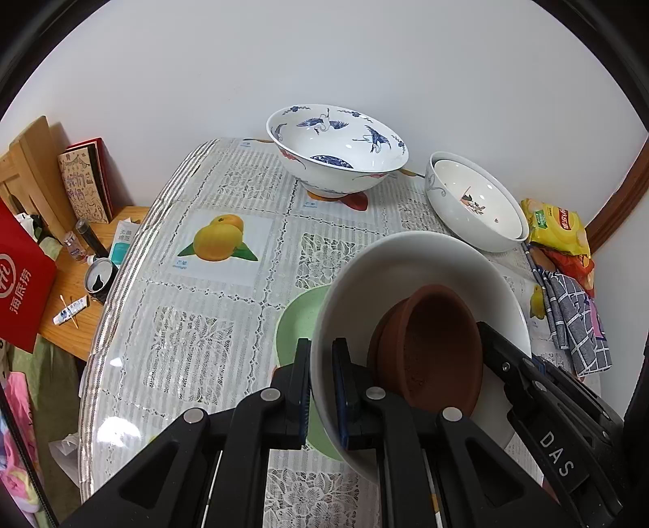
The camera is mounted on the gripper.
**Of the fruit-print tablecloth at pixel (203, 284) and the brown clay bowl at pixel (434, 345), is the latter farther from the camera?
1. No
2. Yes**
1

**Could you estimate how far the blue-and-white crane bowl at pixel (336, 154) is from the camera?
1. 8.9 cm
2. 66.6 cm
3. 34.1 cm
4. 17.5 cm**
3

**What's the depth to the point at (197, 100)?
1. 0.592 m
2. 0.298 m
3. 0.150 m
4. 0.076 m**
2

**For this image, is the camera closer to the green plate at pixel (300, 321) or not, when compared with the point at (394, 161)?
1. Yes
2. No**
1

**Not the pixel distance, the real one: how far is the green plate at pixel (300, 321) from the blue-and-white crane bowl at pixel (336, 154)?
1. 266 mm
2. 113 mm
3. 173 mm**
1

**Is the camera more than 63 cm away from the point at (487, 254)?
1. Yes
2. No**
2

